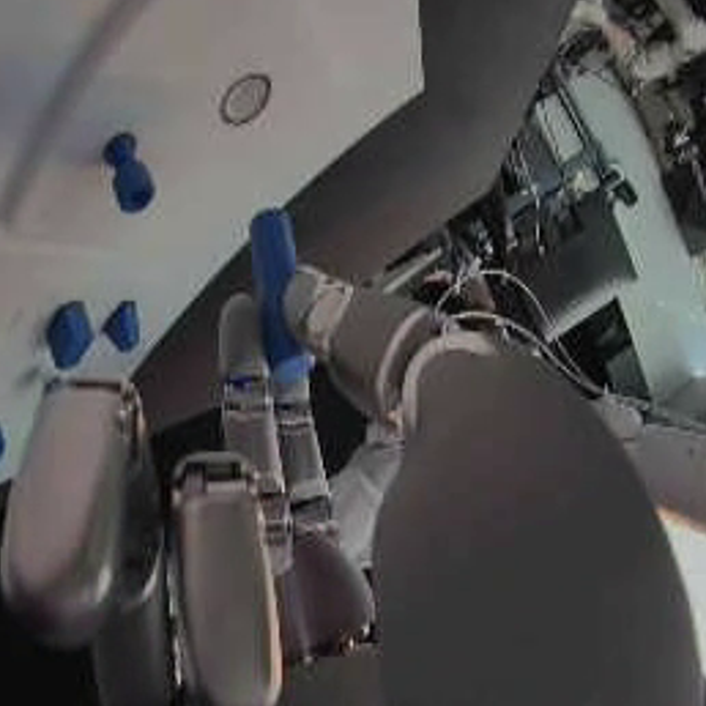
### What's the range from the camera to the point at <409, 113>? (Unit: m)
0.244 m.

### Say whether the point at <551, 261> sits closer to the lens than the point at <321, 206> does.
No.

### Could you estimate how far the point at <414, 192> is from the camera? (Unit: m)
0.400 m.

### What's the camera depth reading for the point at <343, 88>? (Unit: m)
0.179 m.

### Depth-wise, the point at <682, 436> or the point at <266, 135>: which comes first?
The point at <266, 135>.

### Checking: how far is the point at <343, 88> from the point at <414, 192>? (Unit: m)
0.234 m.

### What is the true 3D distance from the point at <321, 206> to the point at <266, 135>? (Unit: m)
0.121 m.

